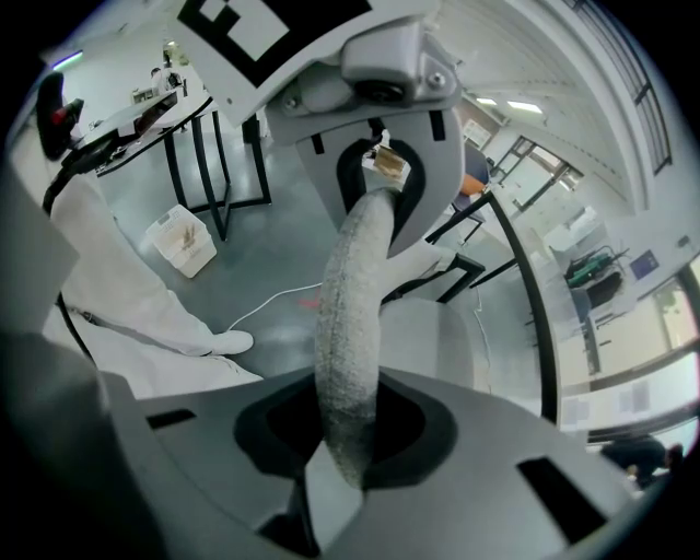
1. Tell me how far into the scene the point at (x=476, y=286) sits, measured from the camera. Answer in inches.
49.9 in
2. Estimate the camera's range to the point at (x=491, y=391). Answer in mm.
934 mm
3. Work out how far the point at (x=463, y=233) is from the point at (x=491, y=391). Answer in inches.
66.0 in
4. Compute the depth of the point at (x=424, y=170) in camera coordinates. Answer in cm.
7.0 cm
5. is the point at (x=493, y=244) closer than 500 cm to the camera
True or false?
true
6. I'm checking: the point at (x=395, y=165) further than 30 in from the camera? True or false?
true
